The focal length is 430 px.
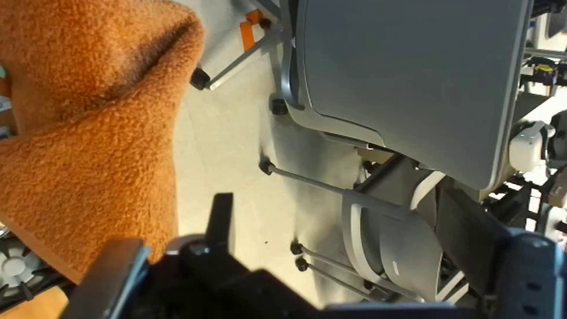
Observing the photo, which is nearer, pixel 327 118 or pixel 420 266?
pixel 327 118

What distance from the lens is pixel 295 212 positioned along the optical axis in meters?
1.968

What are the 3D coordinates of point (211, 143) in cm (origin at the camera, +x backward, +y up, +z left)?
(-157.7, 5.9, 26.7)

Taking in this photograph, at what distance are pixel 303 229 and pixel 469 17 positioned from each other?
141.7 centimetres

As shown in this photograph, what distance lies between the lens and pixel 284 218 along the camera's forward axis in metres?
1.934

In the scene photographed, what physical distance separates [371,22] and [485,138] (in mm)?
333

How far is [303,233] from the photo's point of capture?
2041 millimetres

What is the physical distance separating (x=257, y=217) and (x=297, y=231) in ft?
0.895

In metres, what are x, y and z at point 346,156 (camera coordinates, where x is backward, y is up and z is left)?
(-2.111, 0.013, -0.307)

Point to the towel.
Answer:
(93,108)

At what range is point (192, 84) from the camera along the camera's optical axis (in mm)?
1451

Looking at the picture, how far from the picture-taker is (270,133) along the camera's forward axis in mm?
1752

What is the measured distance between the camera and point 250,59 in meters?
1.531

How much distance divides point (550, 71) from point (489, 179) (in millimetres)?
2477

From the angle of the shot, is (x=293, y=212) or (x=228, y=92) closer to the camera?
(x=228, y=92)

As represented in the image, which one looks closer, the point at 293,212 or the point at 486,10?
the point at 486,10

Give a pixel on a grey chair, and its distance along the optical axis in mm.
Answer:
(407,62), 869 mm

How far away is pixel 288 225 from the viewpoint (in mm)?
1962

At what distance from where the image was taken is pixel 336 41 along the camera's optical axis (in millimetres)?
990
